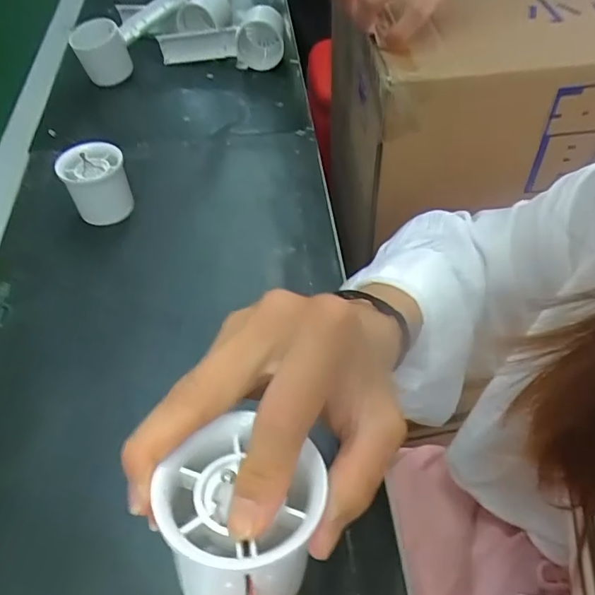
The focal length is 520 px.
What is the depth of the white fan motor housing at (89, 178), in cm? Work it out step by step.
Edge pixels: (85, 142), (105, 226)
Physical span ≈ 7.8 cm
Span in the image = √((105 - 85)² + (226 - 142)²) = 86 px
Depth = focal length × physical span / span in the image = 520 × 7.8 / 86 = 47.2 cm
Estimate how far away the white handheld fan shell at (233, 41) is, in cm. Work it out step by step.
Edge pixels: (155, 38), (283, 38)
Physical span ≈ 16.2 cm
Span in the image = 283 - 155 = 128 px
Depth = focal length × physical span / span in the image = 520 × 16.2 / 128 = 65.8 cm
